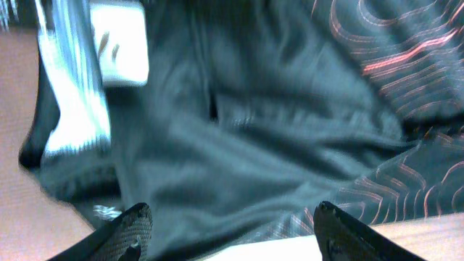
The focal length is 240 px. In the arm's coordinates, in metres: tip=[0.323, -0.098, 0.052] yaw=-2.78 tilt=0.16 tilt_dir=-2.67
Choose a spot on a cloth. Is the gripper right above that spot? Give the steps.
Cloth: pixel (293, 112)
Going straight down, the gripper lands at: (217, 141)
Gap right in the image: about 0.049 m
Gap up in the image: about 0.018 m
Image right, in the arm's axes = (cos(yaw), sin(yaw)) = (cos(-2.78), sin(-2.78)) = (-0.935, -0.354)
Image up, in the arm's axes = (-sin(yaw), cos(yaw)) = (0.354, -0.935)
Move = gap right * image right + gap up * image up = 0.049 * (-0.935, -0.354) + 0.018 * (0.354, -0.935) = (-0.039, -0.034) m
Target = tip + move = (0.323, -0.098) + (-0.039, -0.034) = (0.284, -0.132) m
Length of the move = sqrt((-0.039)^2 + (-0.034)^2) = 0.052 m
Lined up (within 0.02 m)? 0.052 >= 0.02, so no
